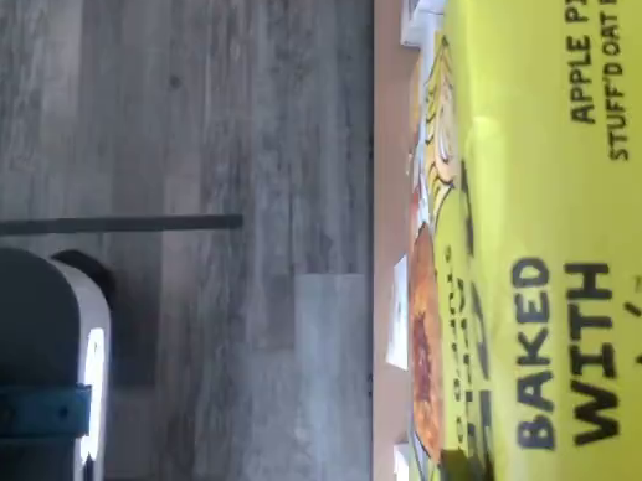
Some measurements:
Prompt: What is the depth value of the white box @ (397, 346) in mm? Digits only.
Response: 816

